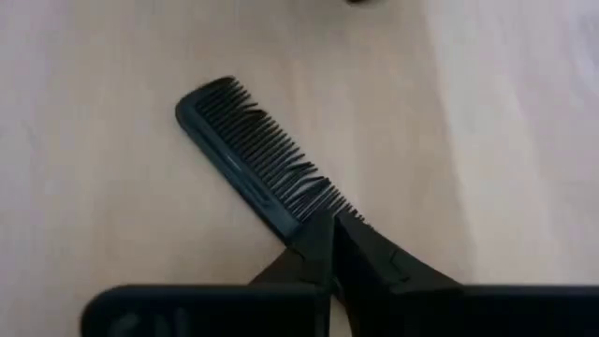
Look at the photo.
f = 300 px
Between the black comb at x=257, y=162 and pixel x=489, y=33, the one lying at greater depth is pixel x=489, y=33.
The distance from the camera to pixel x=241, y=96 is 0.122 meters.
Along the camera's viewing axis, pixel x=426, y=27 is 0.154 meters out.
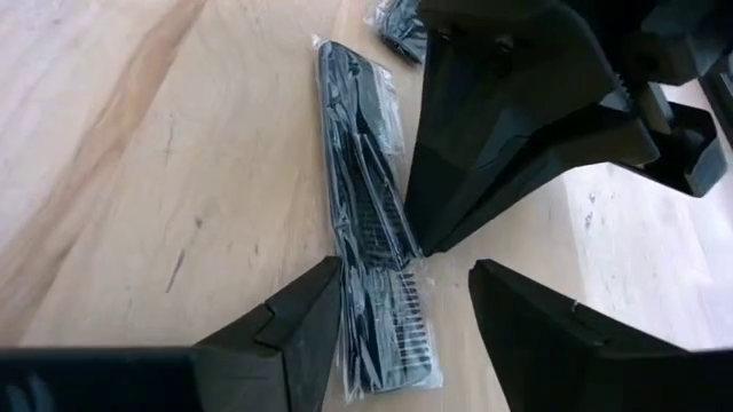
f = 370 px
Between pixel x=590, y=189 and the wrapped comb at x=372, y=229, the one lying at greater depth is pixel x=590, y=189.
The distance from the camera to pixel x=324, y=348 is 0.083 meters.
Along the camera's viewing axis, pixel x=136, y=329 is 0.079 meters out.
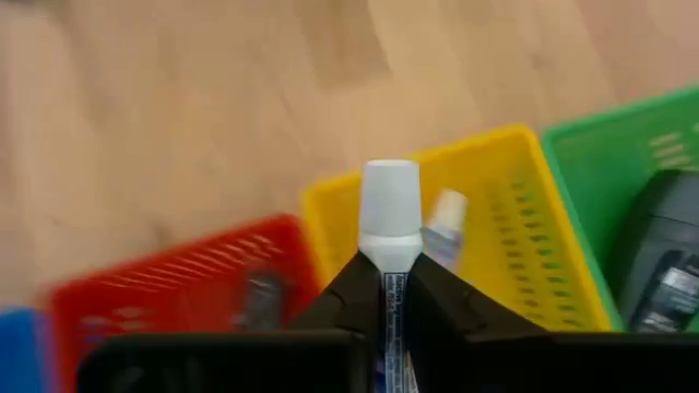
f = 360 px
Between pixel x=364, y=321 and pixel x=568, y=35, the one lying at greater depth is pixel x=568, y=35.
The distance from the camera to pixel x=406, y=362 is 0.086 meters.
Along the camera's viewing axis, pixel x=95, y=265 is 0.220 meters out.
